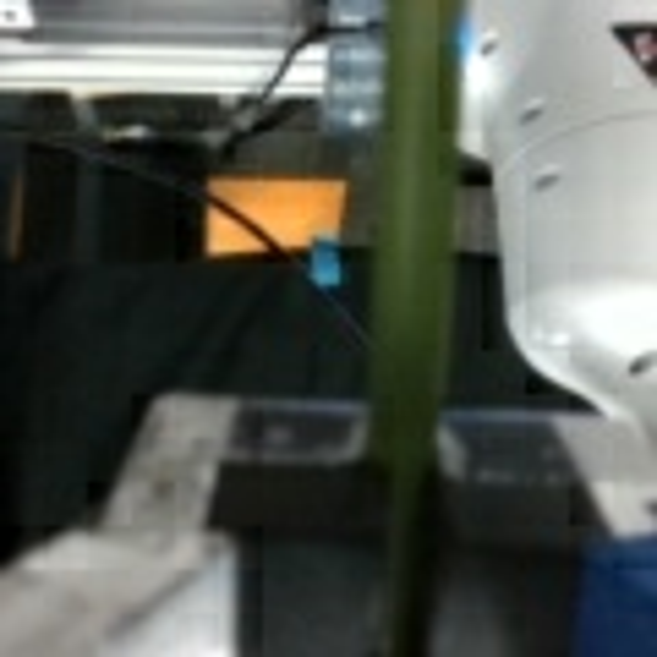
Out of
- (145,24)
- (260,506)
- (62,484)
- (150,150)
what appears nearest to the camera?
(260,506)

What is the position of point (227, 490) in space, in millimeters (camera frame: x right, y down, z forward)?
(-9, 10, 60)

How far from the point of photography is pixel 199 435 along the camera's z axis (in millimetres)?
67

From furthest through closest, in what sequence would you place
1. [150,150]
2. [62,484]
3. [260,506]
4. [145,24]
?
1. [150,150]
2. [62,484]
3. [145,24]
4. [260,506]

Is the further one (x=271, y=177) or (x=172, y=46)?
(x=271, y=177)

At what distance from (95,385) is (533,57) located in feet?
2.791

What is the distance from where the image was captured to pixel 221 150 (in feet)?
6.829

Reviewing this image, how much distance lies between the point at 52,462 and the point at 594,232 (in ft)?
2.932

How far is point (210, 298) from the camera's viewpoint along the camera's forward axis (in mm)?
1133

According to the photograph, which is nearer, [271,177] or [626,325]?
[626,325]

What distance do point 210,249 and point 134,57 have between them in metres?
1.764

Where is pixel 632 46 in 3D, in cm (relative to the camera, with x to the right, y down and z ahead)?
(11.8, -13.1, 35.9)

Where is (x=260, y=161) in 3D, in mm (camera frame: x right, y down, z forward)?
(-259, -527, 2271)

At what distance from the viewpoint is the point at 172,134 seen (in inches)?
79.64

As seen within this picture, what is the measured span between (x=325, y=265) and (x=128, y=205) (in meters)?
1.130

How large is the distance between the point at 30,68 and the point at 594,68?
40.6 cm

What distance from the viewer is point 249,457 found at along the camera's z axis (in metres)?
0.065

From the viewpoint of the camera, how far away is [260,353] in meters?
1.121

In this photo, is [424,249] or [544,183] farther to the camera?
[544,183]

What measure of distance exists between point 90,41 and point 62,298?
2.002 feet

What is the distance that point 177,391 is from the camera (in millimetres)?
1101

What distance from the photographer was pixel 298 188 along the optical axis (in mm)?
2291

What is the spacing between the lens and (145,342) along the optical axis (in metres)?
1.113
